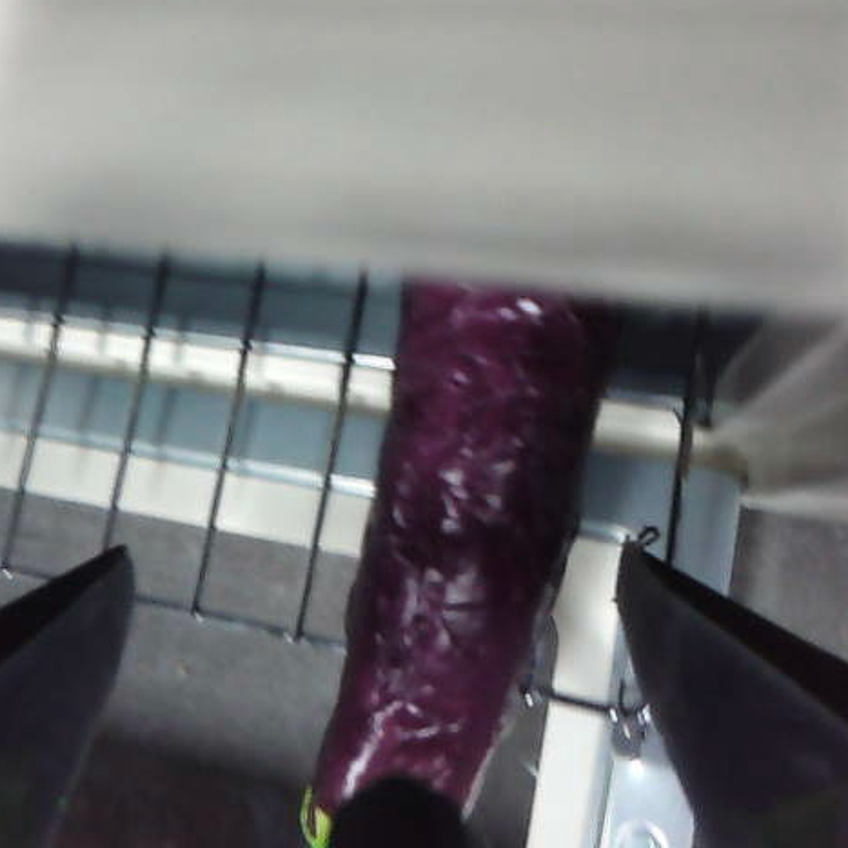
Tell me if the eggplant is further right than the fingers. Answer yes or no. Yes.
